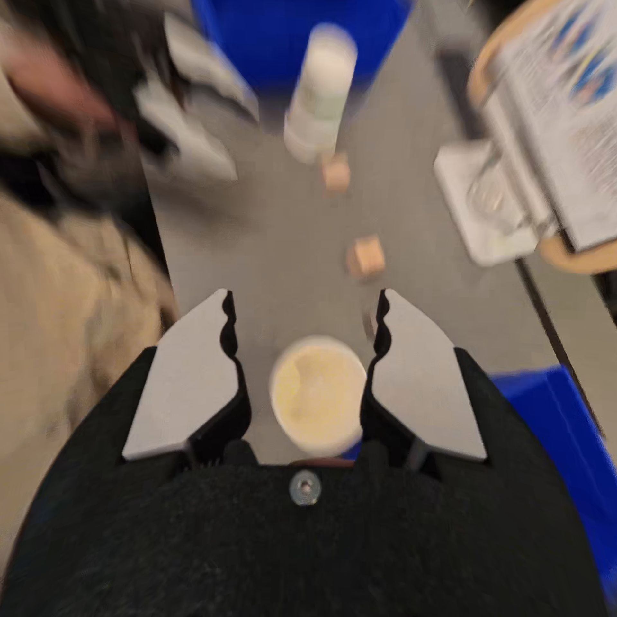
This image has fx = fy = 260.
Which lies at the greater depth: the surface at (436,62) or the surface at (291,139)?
The surface at (436,62).
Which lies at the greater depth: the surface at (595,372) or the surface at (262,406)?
The surface at (595,372).
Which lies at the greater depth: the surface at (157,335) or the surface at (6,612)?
The surface at (157,335).
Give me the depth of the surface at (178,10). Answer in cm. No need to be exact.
41 centimeters.
